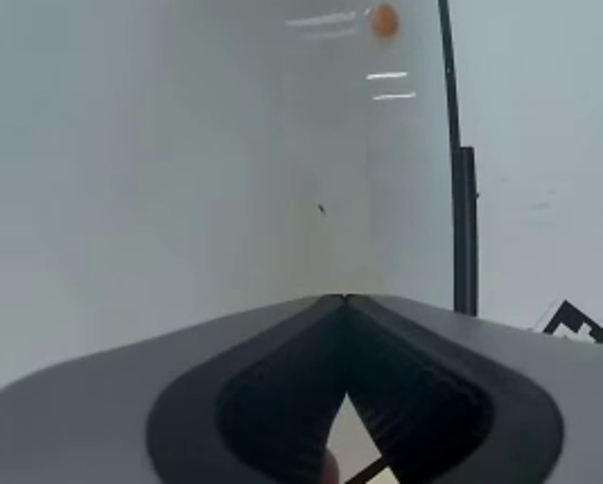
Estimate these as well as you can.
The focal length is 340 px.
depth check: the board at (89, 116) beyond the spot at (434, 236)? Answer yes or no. no
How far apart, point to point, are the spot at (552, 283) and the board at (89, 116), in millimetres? about 1091 millimetres
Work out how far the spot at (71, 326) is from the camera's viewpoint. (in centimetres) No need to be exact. about 18 centimetres
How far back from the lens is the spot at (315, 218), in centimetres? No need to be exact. about 26 centimetres
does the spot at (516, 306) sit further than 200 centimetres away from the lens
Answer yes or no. no
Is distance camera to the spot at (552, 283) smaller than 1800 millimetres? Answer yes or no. yes
